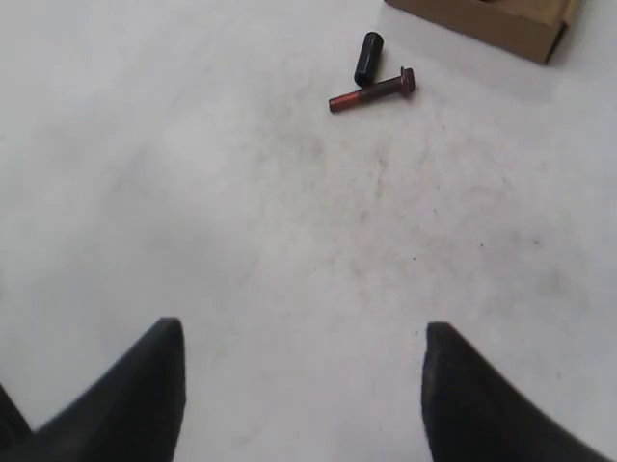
<question>How long would a straight line from the surface at [577, 49] to the surface at [104, 388] be? In cm, please. Use a full sentence.</question>
<answer>The 3D distance between the surface at [577, 49] and the surface at [104, 388] comes to 35.7 cm.</answer>
<question>Answer this for the image: the surface at [42, 439] closer to the camera than the surface at [337, 43]?</question>
<answer>Yes.</answer>
<question>Say how far the surface at [476, 419] is from the surface at [337, 43]. In cm, please. Use a full sentence.</question>
<answer>The 3D distance between the surface at [476, 419] and the surface at [337, 43] comes to 32.2 cm.</answer>
<question>Can you see whether the surface at [104, 388] or the surface at [577, 49] is farther from the camera? Use a full sentence.</question>
<answer>Of the surface at [104, 388] and the surface at [577, 49], the one with the larger depth is the surface at [577, 49].</answer>
<question>Do you think the surface at [476, 419] or the surface at [297, 218] is closer to the camera? Use a full sentence.</question>
<answer>Between the surface at [476, 419] and the surface at [297, 218], the one that comes first in depth is the surface at [476, 419].</answer>
<question>What's the range from the camera to the surface at [15, 199]? In cm, please. Use a full sentence.</question>
<answer>In this image, the depth of the surface at [15, 199] is roughly 37.4 cm.</answer>
